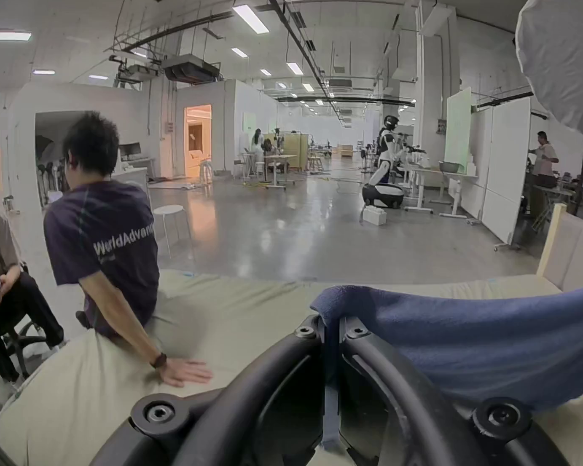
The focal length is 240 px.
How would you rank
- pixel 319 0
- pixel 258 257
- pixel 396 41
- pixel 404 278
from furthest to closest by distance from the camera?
pixel 396 41 > pixel 319 0 > pixel 258 257 > pixel 404 278

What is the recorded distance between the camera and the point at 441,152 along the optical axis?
15.038ft

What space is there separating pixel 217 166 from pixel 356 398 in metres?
7.374

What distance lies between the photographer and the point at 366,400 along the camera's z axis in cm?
7.1

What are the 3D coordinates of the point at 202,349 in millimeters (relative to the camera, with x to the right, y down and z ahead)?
(-278, 354, 656)

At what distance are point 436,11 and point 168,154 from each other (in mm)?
7545

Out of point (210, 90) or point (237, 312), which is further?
point (210, 90)

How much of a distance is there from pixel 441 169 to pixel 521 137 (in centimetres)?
152.6

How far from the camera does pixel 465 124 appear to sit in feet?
9.325

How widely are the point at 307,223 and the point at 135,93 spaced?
670.6 centimetres

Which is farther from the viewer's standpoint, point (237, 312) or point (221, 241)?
point (221, 241)

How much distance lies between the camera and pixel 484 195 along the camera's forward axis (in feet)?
8.743

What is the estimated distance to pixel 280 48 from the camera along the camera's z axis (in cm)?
561.9

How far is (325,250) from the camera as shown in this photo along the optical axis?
248.0 centimetres

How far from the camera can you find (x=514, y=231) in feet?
6.243

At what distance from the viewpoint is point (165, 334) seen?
0.707 metres

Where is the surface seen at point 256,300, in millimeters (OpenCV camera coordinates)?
(-135, 255, 890)

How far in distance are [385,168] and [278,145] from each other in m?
3.498

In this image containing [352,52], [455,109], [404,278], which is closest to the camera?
[404,278]

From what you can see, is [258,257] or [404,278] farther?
[258,257]

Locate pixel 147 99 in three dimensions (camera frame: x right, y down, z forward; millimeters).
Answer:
(-4533, -3815, 5731)

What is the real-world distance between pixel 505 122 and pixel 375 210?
214.9 centimetres

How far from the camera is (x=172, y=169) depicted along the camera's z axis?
684.7 centimetres
